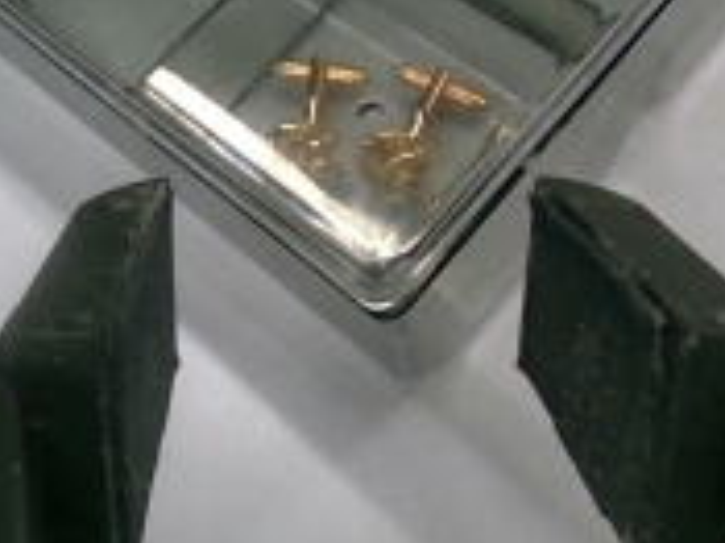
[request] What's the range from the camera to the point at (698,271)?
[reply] It's 8.0 cm away.
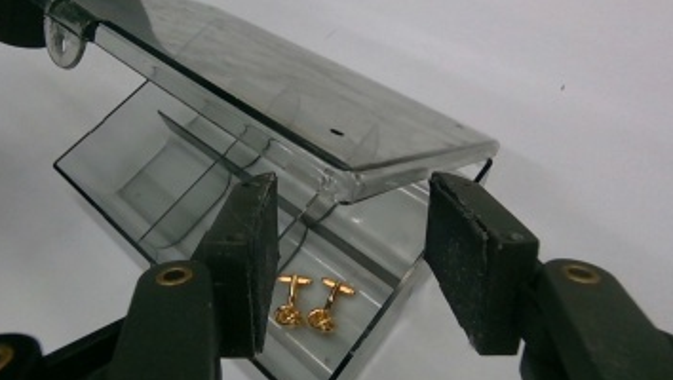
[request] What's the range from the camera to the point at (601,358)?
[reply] It's 5.3 cm away.
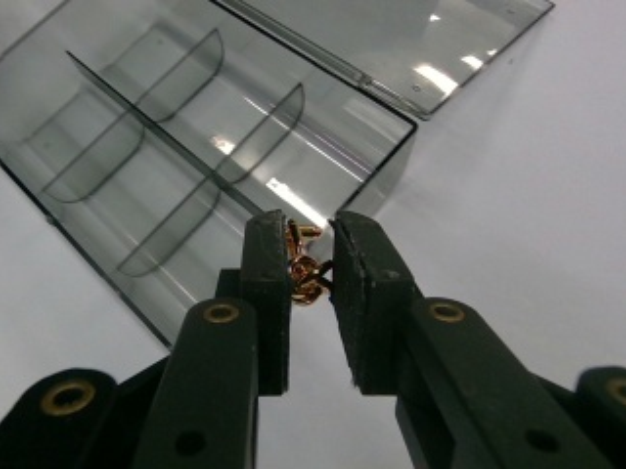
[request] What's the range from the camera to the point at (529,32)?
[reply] It's 22.9 cm away.
